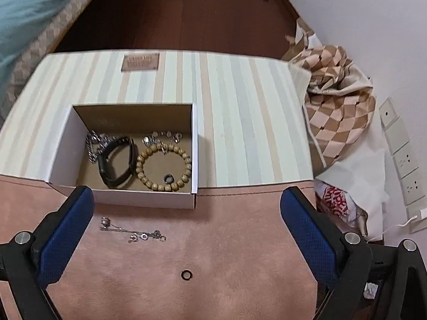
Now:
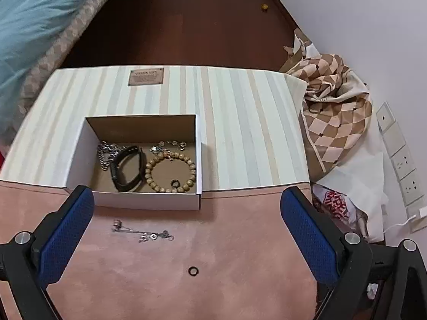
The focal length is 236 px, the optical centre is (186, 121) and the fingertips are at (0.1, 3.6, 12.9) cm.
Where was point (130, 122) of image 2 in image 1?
[121, 111]
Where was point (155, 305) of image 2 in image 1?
[146, 309]
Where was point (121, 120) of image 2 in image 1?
[112, 108]
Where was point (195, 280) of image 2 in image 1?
[188, 285]
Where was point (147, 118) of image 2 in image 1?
[140, 106]
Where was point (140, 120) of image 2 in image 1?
[132, 109]
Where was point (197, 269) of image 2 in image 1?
[191, 273]
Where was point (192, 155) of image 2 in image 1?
[188, 147]
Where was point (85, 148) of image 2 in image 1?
[72, 138]
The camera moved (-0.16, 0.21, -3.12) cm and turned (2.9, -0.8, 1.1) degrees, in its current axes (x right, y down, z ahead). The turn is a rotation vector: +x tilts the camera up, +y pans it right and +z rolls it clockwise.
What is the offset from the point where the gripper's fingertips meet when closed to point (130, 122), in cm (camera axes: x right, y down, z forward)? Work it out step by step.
Same point in image 1: (121, 111)
Lens distortion: small
With the camera's turn undone = (121, 111) rotated by (-2.9, 0.8, -1.1) degrees = (125, 124)
Shift in x = 125 - 130 = -5 px, too small to triangulate
Depth ≈ 34.9 cm
Right of the camera ≈ -8.6 cm
Down from the camera ≈ 0.1 cm
From the fingertips = (right, down, depth) - fingertips = (-8.6, 0.1, 34.9) - (0.1, 3.6, 12.9) = (-8.7, -3.5, 22.0) cm
Would closing now pinch that exact spot? no
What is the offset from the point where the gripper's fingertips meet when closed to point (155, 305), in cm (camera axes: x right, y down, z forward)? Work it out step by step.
Same point in image 1: (146, 309)
Lens distortion: too large to triangulate
Depth ≈ 23.5 cm
Right of the camera ≈ -4.1 cm
Down from the camera ≈ 23.8 cm
From the fingertips = (right, down, depth) - fingertips = (-4.1, 23.8, 23.5) - (0.1, 3.6, 12.9) = (-4.2, 20.2, 10.6) cm
Would closing now pinch that exact spot? no
